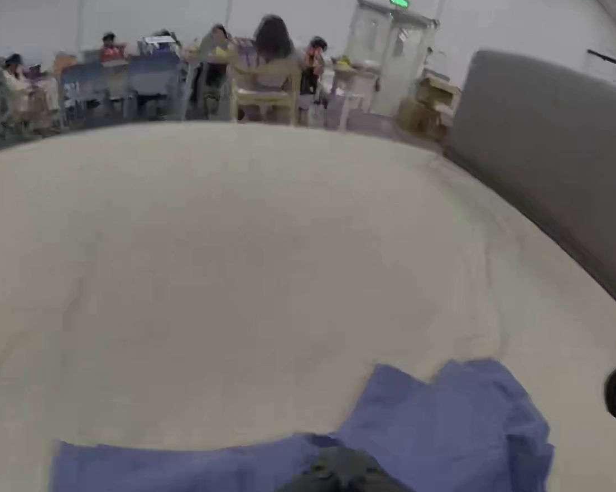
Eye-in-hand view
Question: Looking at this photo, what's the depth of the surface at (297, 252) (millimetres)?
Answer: about 451 mm

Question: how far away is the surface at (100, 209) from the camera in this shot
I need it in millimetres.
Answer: about 496 mm

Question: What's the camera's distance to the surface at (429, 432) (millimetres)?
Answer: about 213 mm

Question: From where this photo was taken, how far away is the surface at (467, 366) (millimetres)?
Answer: about 289 mm

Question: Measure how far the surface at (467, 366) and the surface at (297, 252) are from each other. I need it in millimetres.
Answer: about 272 mm

